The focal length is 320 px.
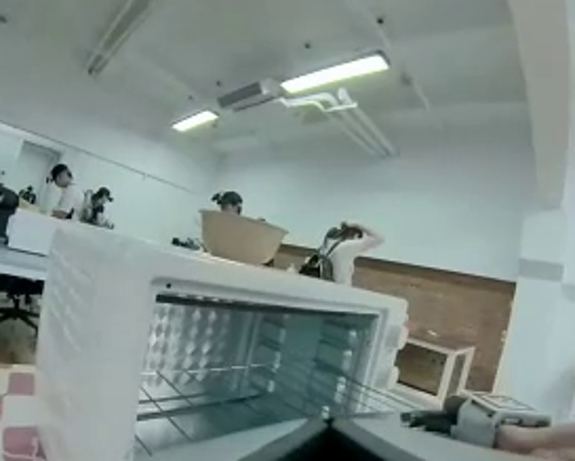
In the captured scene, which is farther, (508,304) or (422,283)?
(422,283)

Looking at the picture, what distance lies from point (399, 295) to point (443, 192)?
4.236ft

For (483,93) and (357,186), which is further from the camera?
(357,186)

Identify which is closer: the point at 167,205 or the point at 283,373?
the point at 283,373

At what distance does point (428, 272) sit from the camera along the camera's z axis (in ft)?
10.646

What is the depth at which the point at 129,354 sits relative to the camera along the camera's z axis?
0.584 feet

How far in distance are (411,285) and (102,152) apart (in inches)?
203.58

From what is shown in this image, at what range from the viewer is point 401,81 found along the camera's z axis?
267.8 centimetres

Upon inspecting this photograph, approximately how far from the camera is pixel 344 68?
267.4 cm

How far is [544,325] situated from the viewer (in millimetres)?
2207

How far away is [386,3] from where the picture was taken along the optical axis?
7.835ft

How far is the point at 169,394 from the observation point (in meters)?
0.461

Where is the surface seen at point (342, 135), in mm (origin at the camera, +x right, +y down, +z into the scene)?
(773, -1390, 4532)

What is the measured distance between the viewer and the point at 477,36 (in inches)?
90.38

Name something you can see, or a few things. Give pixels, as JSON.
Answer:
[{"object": "oven", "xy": [91, 354]}]

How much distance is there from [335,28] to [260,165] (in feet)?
9.931

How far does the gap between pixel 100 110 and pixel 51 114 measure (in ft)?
2.566

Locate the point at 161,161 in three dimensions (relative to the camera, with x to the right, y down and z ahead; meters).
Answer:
(-2.275, -1.269, 5.641)
